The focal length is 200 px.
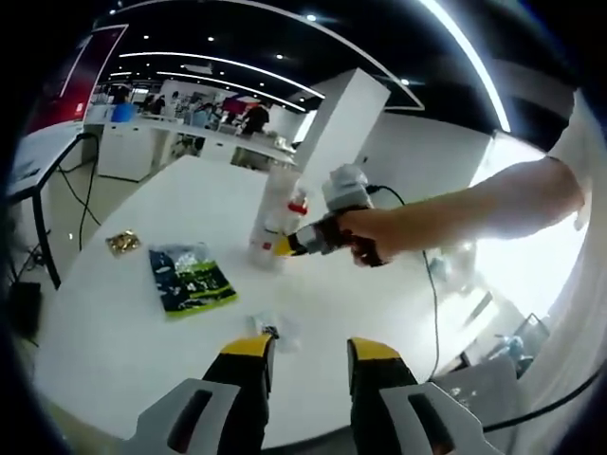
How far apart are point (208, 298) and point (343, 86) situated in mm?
3072

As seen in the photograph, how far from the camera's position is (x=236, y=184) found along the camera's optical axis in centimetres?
73.4

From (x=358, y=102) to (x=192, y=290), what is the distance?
3.030 m

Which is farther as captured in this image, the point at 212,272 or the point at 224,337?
the point at 212,272

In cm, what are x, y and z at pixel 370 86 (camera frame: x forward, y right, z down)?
(211.9, 82.9, -233.4)

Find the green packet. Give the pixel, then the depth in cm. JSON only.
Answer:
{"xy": [193, 279], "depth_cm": 27.1}

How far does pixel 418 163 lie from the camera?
249.8 cm

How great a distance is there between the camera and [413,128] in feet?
8.426

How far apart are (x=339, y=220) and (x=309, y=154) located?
264.4 cm

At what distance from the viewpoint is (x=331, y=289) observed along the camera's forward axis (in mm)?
417

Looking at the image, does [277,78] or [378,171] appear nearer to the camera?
[378,171]

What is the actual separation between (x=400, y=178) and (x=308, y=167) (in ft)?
4.615

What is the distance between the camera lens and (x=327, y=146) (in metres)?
2.551

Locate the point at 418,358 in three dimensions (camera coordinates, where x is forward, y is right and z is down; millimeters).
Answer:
(326, 218, 228)

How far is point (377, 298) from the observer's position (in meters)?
0.465

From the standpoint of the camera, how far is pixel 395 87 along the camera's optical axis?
7.353 feet

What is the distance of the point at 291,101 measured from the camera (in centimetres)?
461.9

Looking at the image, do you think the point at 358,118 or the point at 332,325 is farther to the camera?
the point at 358,118
